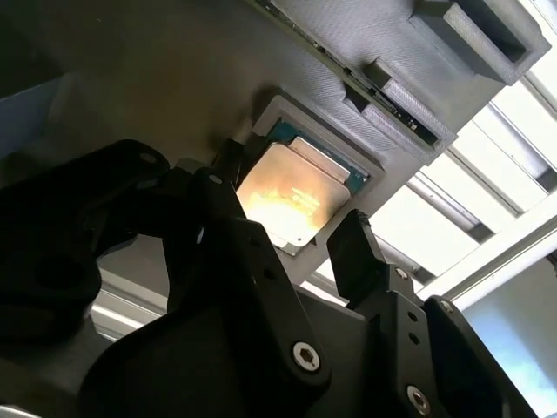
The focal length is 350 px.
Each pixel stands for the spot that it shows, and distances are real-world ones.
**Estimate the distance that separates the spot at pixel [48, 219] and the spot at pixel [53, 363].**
0.029 m

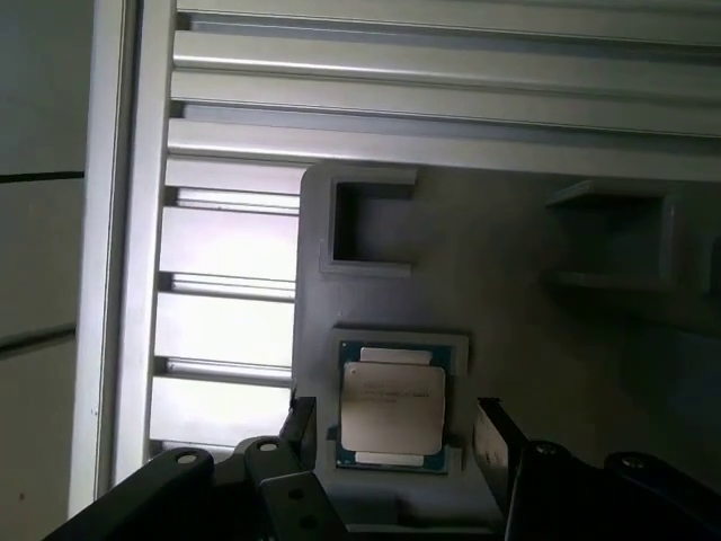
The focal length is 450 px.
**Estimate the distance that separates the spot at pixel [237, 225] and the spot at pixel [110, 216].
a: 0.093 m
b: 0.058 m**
b

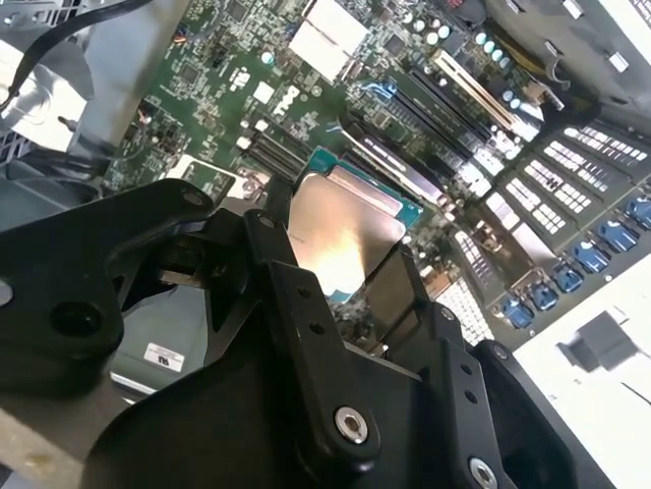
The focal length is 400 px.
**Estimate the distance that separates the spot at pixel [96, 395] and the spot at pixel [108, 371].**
0.005 m

